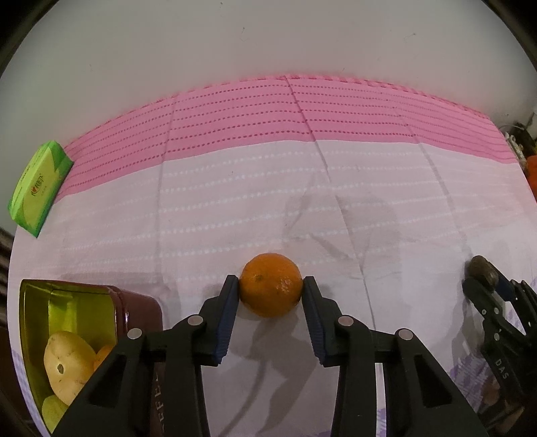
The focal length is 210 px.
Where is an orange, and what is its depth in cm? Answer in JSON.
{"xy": [272, 285], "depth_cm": 10.4}
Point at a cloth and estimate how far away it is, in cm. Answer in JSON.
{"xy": [235, 202], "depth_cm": 15.9}
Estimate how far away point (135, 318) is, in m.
0.093
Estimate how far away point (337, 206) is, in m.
0.156
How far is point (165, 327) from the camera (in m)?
0.121
